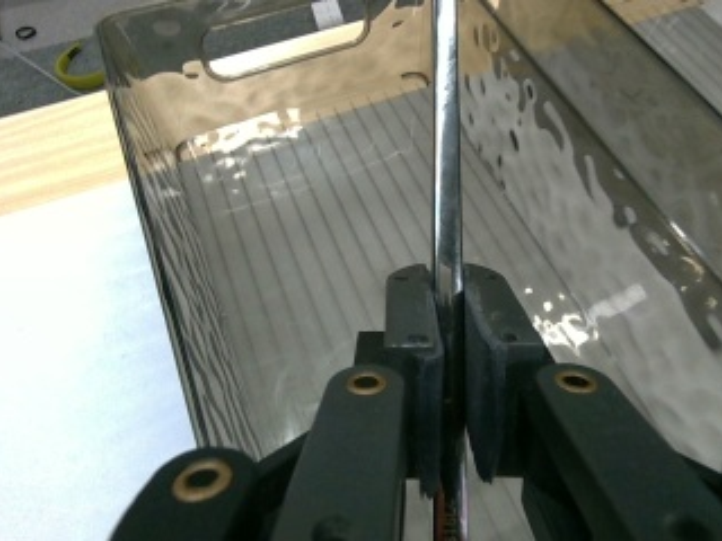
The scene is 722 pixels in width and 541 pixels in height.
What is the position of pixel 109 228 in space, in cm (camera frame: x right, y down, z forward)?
(-12.1, -2.0, 24.7)

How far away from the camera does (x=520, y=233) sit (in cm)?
23.3

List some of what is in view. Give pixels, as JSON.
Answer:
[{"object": "chopstick", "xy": [445, 136]}]

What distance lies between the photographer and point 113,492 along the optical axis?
19.0 cm

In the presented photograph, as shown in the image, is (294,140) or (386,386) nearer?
(386,386)

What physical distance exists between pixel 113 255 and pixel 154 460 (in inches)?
3.89

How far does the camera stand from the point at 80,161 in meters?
0.270

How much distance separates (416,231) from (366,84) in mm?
103

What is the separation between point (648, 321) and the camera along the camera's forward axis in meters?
0.174

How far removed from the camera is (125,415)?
0.668 feet

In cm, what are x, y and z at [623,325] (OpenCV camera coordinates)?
(10.6, 2.2, 18.9)

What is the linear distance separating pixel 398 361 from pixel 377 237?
16.0cm

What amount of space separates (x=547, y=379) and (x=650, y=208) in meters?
0.115

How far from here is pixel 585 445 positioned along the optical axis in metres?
0.056

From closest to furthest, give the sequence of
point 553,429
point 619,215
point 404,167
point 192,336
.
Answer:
point 553,429, point 192,336, point 619,215, point 404,167

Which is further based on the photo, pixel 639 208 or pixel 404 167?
pixel 404 167

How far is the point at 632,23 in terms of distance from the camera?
0.992 feet

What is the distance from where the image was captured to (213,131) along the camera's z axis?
276 mm
